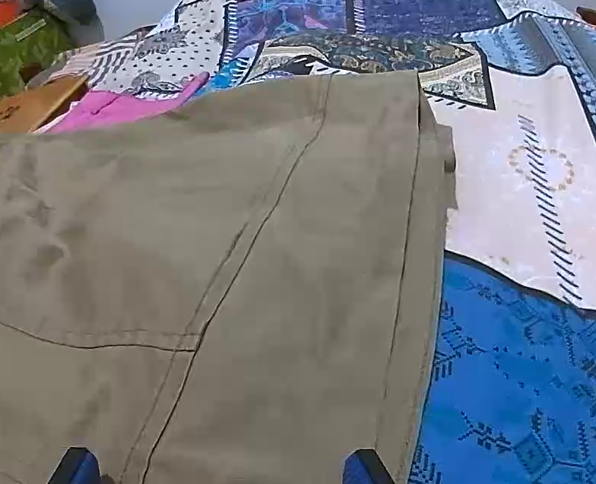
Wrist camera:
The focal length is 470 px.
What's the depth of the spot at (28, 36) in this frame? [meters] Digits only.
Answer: 1.36
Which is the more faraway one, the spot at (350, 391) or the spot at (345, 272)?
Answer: spot at (345, 272)
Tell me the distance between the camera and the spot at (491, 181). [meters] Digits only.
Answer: 0.31
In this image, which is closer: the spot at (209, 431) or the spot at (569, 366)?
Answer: spot at (209, 431)
